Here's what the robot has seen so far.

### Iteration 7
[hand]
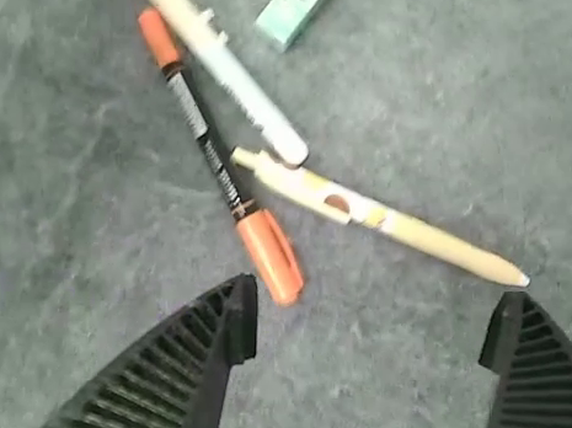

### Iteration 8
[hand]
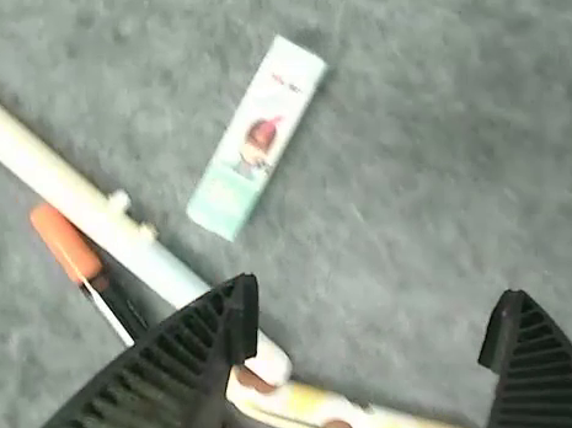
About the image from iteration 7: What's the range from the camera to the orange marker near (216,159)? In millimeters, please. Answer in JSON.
{"estimate_mm": 246}
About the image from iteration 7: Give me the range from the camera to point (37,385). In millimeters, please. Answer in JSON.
{"estimate_mm": 242}
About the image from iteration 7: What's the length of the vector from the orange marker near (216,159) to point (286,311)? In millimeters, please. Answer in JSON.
{"estimate_mm": 75}
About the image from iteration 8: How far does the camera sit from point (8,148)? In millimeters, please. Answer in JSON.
{"estimate_mm": 175}
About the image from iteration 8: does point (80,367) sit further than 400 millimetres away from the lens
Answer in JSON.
{"estimate": false}
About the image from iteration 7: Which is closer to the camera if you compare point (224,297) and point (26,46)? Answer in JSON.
{"estimate": "point (224,297)"}
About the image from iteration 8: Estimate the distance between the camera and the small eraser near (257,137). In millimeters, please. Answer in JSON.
{"estimate_mm": 174}
